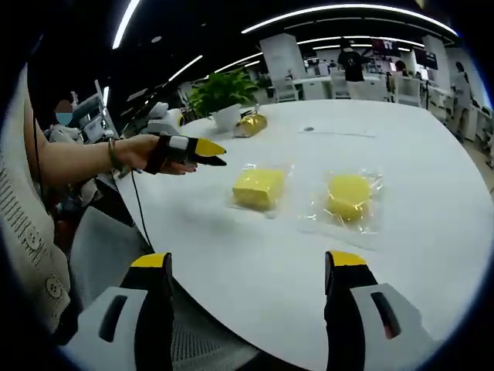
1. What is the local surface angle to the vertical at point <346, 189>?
80 degrees
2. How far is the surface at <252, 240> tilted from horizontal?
0 degrees
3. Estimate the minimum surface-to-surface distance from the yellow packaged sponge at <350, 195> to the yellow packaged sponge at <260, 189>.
90 millimetres
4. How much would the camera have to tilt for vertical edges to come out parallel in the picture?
34 degrees
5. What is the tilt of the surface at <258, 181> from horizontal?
1 degree
